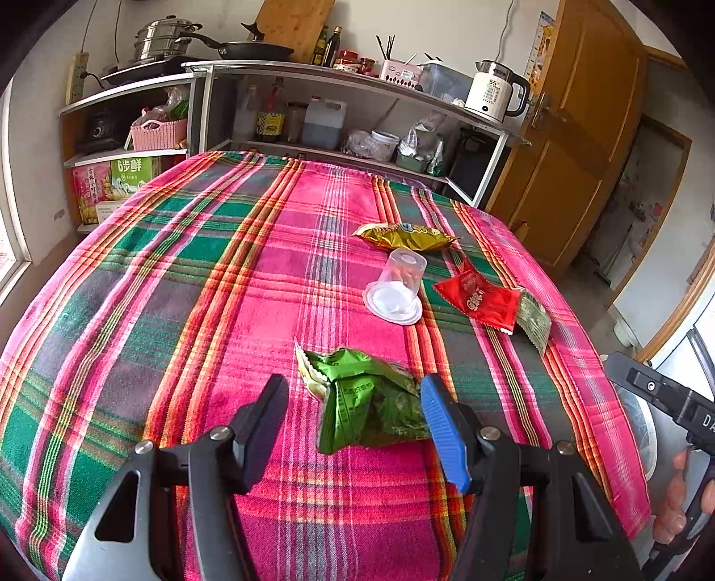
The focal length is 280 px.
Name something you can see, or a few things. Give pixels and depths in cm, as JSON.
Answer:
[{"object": "green wrapper", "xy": [371, 402], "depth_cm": 11.2}, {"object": "green carton", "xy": [134, 172], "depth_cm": 70.5}, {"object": "bench", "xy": [188, 286], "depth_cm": 16.7}]

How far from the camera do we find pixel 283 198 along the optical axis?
0.973 ft

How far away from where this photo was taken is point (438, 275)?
10.07 inches

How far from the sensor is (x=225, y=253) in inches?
7.92

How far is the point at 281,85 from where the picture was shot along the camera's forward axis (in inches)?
31.18

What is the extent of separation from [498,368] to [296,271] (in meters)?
0.171

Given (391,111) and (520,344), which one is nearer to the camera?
(520,344)

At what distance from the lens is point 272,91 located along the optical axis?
78.5cm

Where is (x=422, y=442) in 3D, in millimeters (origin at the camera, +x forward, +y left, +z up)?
(131, -37, -72)

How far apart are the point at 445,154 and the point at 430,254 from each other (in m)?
1.158

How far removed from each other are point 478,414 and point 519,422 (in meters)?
0.037

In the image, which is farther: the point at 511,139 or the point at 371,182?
the point at 511,139

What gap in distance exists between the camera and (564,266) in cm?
129.4

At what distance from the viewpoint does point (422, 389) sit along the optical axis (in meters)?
0.113

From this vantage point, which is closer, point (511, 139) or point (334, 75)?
point (334, 75)

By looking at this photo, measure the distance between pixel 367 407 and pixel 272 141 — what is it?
1160 millimetres

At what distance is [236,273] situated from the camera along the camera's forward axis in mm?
188

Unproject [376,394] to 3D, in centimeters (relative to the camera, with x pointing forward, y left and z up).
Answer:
(11.4, -1.0, -3.7)
